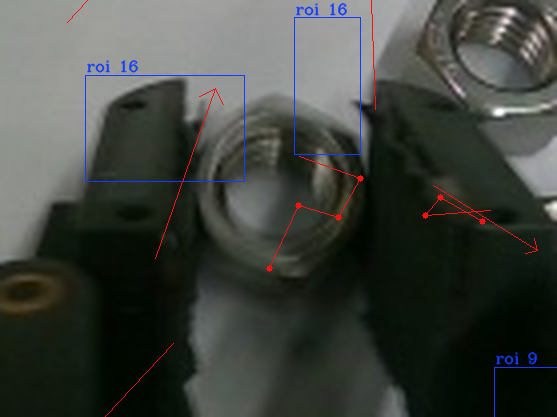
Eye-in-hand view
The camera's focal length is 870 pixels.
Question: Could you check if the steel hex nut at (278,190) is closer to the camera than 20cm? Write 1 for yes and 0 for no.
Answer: 1

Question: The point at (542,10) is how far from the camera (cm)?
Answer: About 11.5cm.

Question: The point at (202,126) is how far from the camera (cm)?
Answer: It's 11.0cm away.

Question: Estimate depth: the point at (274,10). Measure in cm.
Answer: Looks like 12.6cm.

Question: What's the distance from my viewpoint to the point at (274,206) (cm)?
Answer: Close to 10.2cm.

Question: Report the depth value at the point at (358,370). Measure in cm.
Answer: Roughly 10.8cm from the viewpoint.

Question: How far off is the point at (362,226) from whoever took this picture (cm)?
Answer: It's about 9.8cm away.

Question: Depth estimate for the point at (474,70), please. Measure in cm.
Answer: About 12.2cm from the camera.

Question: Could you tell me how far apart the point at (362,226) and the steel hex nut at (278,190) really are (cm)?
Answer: Around 1.1cm.

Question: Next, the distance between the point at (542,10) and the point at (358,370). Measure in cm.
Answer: It comes to 5.2cm.

